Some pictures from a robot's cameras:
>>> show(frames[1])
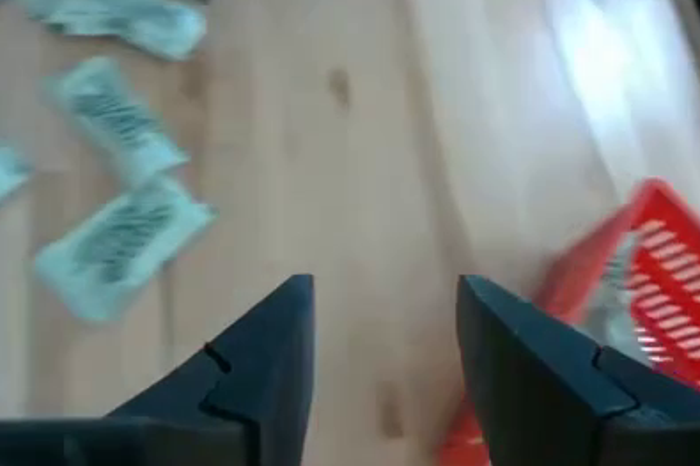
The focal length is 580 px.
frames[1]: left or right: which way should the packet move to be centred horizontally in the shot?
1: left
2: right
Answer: 2: right
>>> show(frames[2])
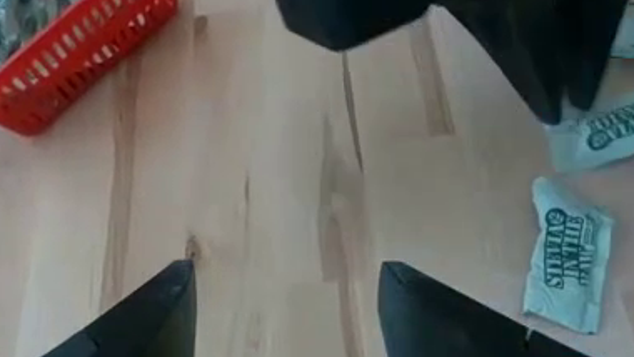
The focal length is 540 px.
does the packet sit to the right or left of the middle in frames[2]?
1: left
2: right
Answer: 2: right
